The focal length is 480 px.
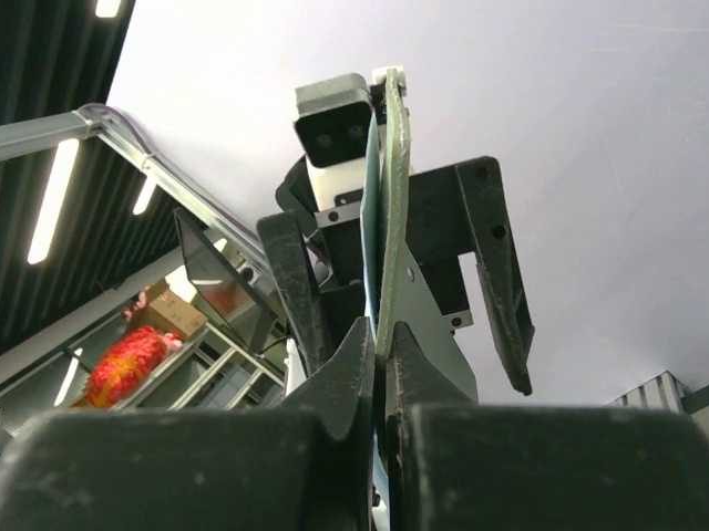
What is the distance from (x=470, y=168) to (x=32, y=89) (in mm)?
2619

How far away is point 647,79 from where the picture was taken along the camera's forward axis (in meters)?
0.51

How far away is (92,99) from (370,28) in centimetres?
252.2

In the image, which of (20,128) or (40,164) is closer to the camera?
(20,128)

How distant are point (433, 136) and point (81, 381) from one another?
4243mm

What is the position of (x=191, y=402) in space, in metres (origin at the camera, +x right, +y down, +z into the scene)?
(-1.355, 1.144, 4.085)

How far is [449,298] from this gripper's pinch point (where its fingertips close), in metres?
0.14

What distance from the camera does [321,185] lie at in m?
0.29

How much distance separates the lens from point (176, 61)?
0.71 metres

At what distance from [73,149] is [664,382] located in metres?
3.02

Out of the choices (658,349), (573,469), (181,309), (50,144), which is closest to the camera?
(573,469)

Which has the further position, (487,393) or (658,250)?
(487,393)

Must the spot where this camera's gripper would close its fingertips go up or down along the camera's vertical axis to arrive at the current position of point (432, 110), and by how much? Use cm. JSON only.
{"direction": "up", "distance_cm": 21.9}

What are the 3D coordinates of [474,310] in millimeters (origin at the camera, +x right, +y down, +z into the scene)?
(184, 68, 720)

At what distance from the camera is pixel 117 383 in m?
3.61

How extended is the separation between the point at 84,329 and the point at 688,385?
14.806 feet

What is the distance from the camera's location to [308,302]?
236 mm

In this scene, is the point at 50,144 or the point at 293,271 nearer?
the point at 293,271

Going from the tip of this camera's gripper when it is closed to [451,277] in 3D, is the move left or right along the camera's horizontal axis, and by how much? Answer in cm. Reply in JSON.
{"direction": "right", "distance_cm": 4.9}

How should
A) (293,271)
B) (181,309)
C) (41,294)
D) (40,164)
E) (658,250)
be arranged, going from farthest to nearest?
(181,309) > (41,294) > (40,164) > (658,250) > (293,271)

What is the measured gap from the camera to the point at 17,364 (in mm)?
3807

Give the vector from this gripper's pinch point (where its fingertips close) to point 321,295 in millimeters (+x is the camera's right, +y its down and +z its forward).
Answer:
(-24, -4, 98)

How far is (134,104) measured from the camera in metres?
0.78

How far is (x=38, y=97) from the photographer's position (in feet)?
7.59

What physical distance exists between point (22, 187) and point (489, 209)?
3.13 m

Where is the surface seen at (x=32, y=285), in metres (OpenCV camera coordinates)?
(-2.240, 0.144, 3.492)

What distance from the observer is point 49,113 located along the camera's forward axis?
2436 millimetres
